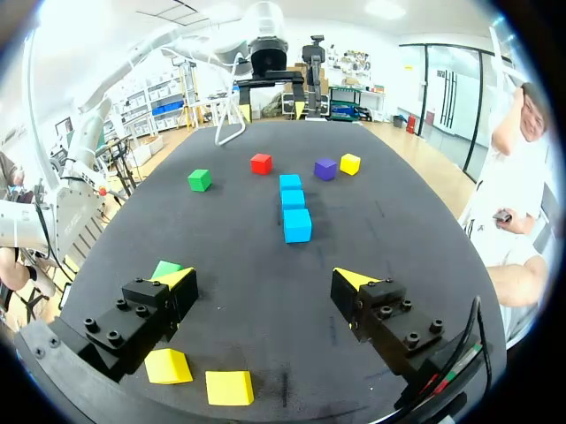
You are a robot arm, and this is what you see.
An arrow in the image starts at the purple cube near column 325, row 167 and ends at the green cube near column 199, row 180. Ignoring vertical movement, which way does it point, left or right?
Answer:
left
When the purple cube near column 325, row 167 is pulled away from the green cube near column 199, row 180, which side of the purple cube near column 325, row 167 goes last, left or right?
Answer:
left
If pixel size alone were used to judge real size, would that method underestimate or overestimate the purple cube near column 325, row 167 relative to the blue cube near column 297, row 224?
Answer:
underestimate
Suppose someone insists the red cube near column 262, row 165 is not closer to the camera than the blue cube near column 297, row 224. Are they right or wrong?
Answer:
right
